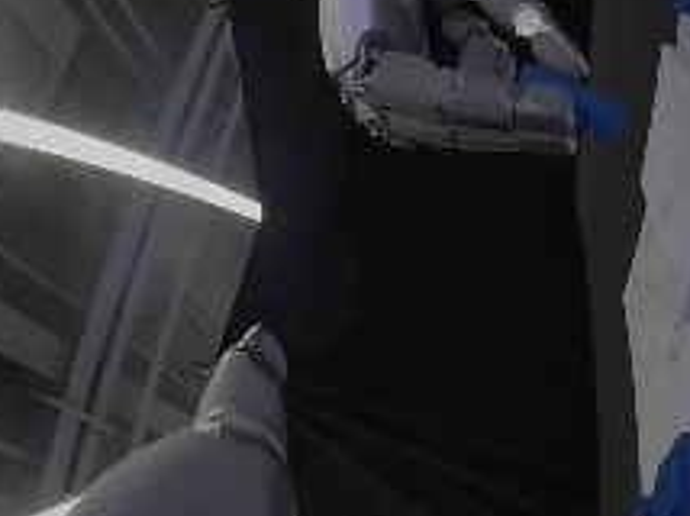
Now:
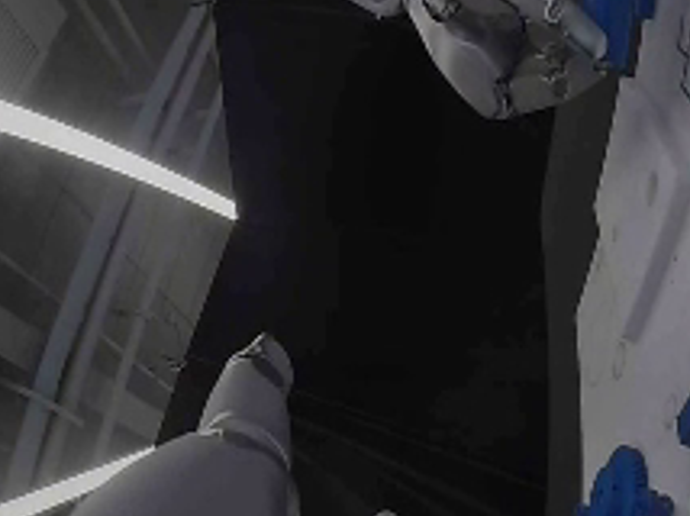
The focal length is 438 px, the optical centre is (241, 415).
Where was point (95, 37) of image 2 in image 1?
[111, 47]
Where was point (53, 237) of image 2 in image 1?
[78, 248]
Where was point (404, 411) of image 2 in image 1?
[440, 405]
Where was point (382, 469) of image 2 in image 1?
[419, 465]
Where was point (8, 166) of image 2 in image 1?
[31, 180]
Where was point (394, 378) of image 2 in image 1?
[429, 372]
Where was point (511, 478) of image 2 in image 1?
[551, 469]
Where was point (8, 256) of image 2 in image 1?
[34, 269]
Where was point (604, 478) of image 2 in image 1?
[668, 468]
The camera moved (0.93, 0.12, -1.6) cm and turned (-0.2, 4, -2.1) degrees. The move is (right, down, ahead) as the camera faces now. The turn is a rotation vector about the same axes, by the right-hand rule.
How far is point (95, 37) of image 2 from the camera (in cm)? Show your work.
In image 1: (111, 47)
Lens distortion: too large to triangulate
Depth by eye ~ 249.8 cm
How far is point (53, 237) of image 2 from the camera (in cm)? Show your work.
In image 1: (78, 248)
Lens distortion: too large to triangulate
Depth by eye ~ 252.0 cm
